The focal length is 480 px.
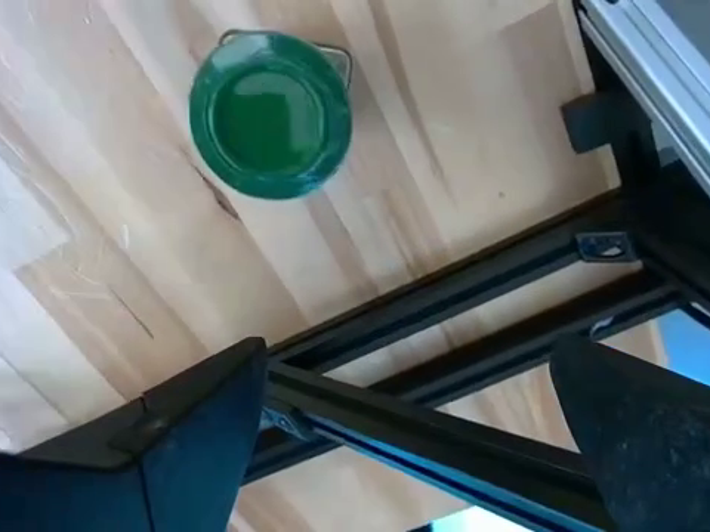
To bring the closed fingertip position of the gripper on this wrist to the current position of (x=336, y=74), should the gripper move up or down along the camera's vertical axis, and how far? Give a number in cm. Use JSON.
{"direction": "up", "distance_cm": 7.1}

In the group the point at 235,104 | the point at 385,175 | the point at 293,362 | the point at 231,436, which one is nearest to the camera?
the point at 231,436

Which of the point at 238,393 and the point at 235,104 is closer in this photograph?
the point at 238,393

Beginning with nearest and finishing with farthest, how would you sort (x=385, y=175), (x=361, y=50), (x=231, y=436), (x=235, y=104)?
(x=231, y=436) < (x=235, y=104) < (x=361, y=50) < (x=385, y=175)

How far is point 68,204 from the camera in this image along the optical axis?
0.245m

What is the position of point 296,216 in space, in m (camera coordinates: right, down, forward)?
(-0.031, -0.026, 0.252)

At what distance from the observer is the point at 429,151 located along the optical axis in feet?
0.786

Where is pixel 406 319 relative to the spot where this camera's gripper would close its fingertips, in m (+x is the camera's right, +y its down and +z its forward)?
(0.017, 0.010, 0.155)

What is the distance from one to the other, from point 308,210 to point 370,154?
0.043 metres

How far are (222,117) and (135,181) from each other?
0.453 feet

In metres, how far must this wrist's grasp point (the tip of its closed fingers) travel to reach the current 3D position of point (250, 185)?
0.062

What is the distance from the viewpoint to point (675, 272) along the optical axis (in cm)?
20.0

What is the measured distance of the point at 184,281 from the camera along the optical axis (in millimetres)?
267

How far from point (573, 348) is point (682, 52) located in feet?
0.505

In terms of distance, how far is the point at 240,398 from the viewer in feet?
0.288

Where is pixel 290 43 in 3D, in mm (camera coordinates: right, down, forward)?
(-17, -58, 126)

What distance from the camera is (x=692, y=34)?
0.692ft

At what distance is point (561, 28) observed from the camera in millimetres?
217

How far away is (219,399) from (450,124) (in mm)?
193

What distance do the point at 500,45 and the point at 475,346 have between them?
15.9cm

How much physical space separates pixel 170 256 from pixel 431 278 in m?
0.143

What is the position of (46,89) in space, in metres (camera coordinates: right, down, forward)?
(-0.142, -0.081, 0.221)

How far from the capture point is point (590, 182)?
9.81 inches

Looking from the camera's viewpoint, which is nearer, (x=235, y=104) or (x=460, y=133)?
(x=235, y=104)

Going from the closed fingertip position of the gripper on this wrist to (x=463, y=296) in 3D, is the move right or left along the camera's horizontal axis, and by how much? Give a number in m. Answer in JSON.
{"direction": "right", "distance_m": 0.047}

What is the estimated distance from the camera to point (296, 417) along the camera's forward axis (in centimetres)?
21.9

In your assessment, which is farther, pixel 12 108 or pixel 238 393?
pixel 12 108
